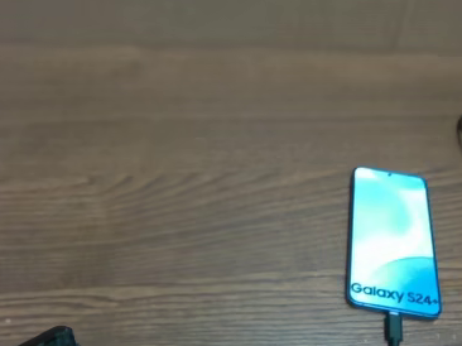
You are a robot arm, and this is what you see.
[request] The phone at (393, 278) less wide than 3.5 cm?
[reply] no
